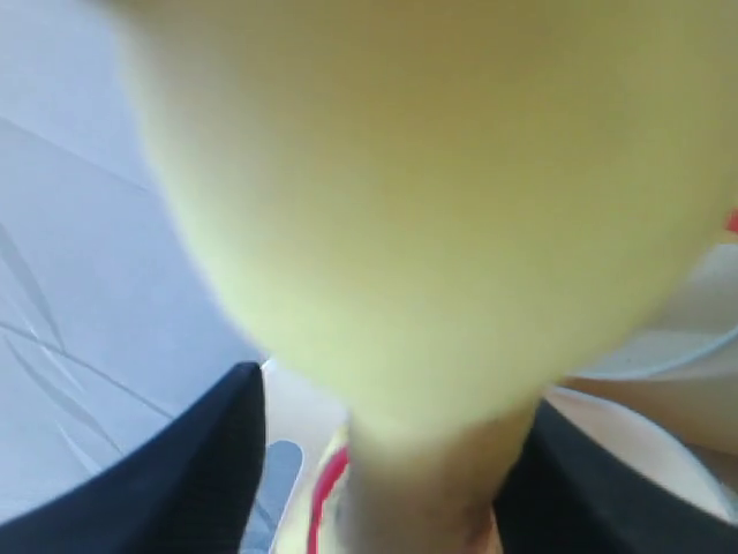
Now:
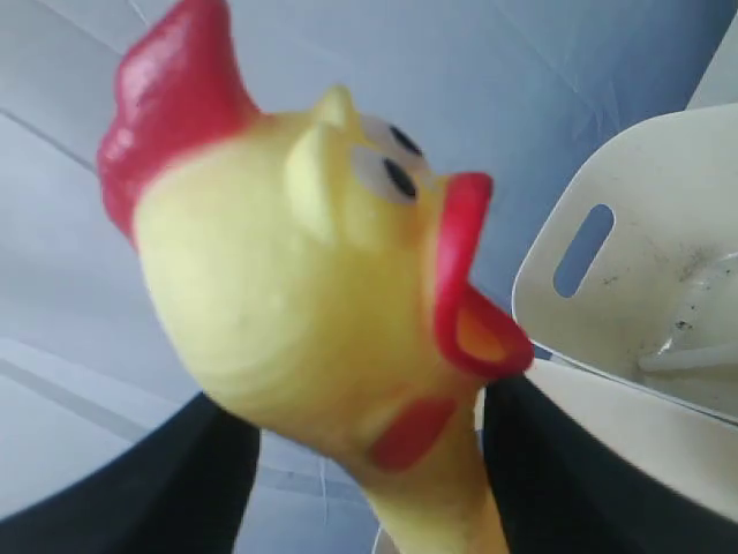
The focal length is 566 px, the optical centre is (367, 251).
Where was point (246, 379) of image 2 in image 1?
moved
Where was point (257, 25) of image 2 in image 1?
out of view
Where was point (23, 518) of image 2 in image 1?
on the gripper
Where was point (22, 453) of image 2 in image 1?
out of view
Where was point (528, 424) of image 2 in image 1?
on the gripper
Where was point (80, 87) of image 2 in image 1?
out of view
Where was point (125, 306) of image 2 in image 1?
out of view
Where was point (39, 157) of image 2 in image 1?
out of view
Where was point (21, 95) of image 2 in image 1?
out of view
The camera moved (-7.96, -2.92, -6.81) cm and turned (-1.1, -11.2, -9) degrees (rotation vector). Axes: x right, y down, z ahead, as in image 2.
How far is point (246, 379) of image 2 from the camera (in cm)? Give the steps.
Match in image 1: it moved, so can't triangulate
Estimated depth ≈ 7.9 cm
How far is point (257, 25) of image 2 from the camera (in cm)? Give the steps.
Match in image 1: out of view, so can't triangulate
Estimated depth ≈ 51.5 cm
